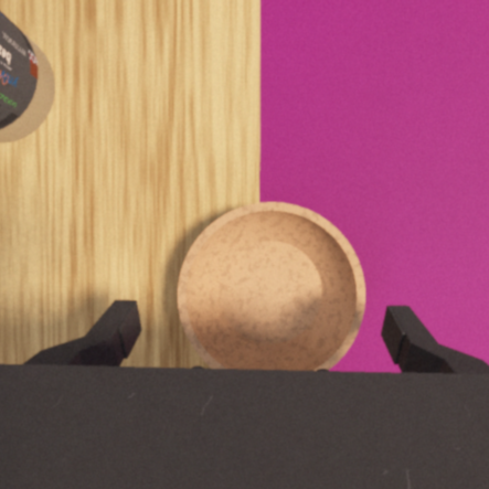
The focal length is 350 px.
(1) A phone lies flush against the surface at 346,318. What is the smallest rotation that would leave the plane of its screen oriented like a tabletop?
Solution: 60°
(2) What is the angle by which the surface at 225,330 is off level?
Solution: 46°
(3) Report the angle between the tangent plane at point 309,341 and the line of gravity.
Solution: 42°
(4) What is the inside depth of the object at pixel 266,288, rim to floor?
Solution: 1.9 cm
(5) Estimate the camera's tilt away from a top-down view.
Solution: 3°
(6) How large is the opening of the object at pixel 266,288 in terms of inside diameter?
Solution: 8.4 cm
